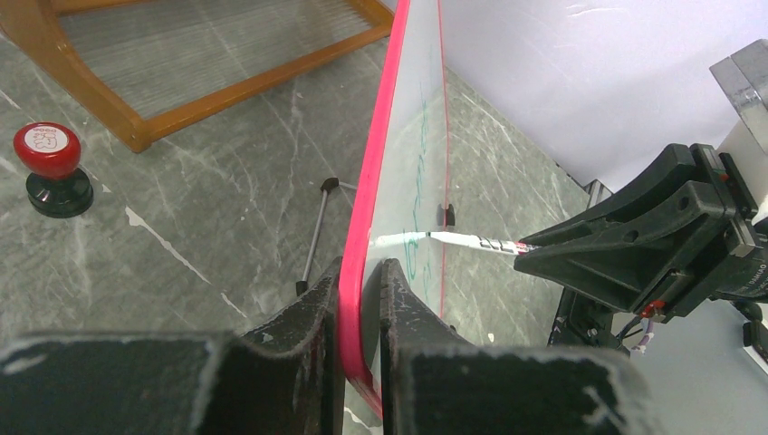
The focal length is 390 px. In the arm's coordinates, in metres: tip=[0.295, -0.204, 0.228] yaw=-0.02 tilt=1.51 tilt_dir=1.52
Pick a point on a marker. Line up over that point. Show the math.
Marker: pixel (471, 241)
Spot straight below the gripper: (366, 265)
Error right in the picture ~ 0.111 m
Error up in the picture ~ 0.081 m
Picture right, in the arm's axes = (cos(yaw), sin(yaw)) = (cos(-0.02), sin(-0.02)) = (1.000, -0.020)
Picture up, in the arm's axes = (-sin(yaw), cos(yaw)) = (0.020, 1.000)
Move = error right * picture right + error up * picture up = 0.111 * (1.000, -0.020) + 0.081 * (0.020, 1.000) = (0.113, 0.079) m
Goal = tip + move = (0.295, -0.204) + (0.113, 0.079) = (0.408, -0.125) m
Distance to move = sqrt(0.113**2 + 0.079**2) = 0.138 m
Lined up to begin with (within 0.02 m)? 0.138 >= 0.02, so no
